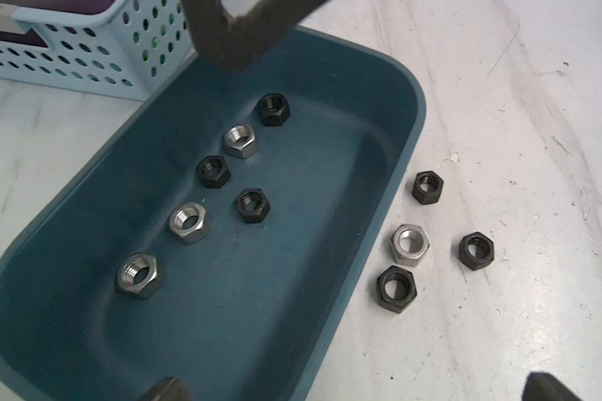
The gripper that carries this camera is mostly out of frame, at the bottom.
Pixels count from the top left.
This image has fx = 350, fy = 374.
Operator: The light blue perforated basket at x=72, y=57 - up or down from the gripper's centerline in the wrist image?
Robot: Up
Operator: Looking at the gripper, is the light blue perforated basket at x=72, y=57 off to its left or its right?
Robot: Left
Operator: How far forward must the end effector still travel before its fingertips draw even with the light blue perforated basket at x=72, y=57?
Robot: Approximately 8.5 inches
